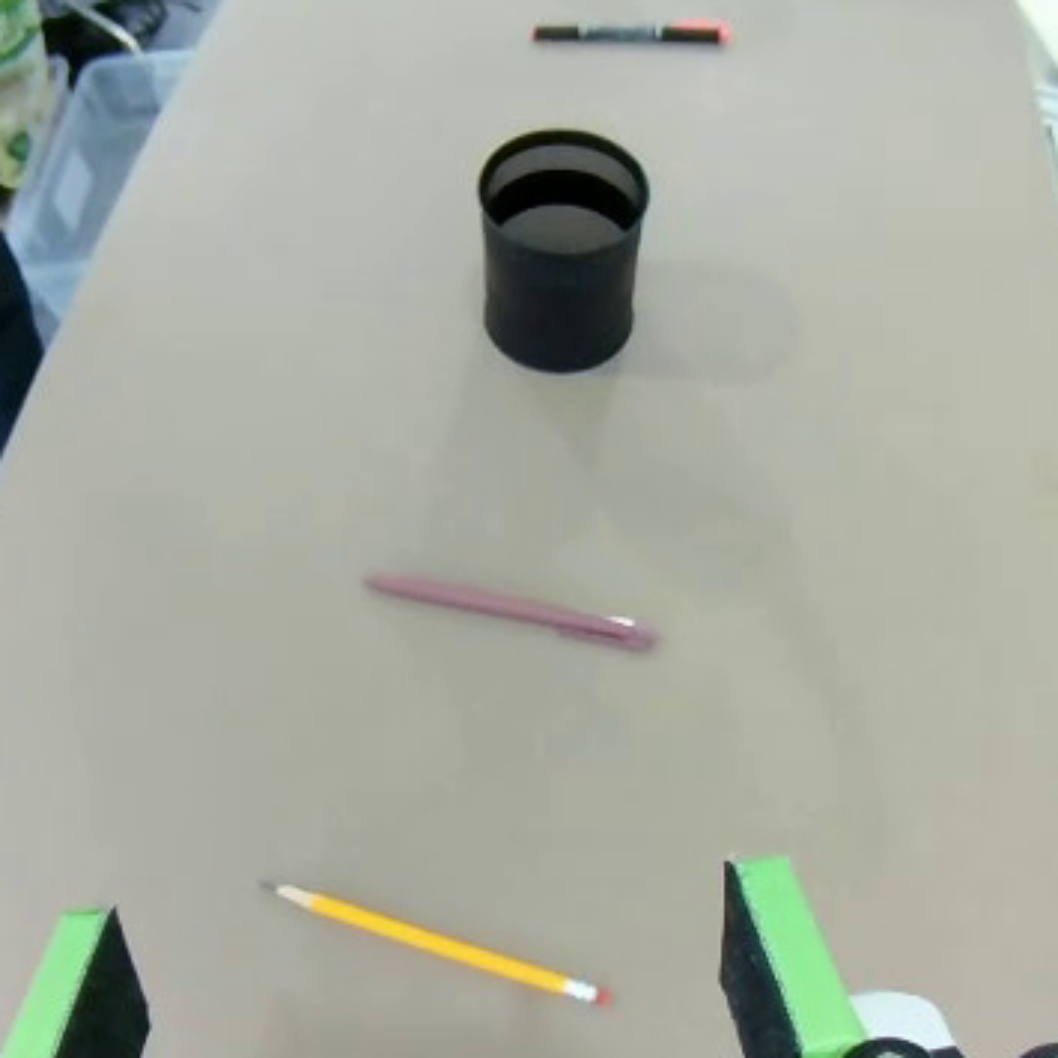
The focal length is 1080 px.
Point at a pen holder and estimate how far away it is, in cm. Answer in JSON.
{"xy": [564, 195], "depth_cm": 52.5}
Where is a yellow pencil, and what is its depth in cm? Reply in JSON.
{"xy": [305, 901], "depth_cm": 46.7}
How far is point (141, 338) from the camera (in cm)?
59.6
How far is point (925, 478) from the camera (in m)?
0.52
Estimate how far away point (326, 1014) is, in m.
0.45
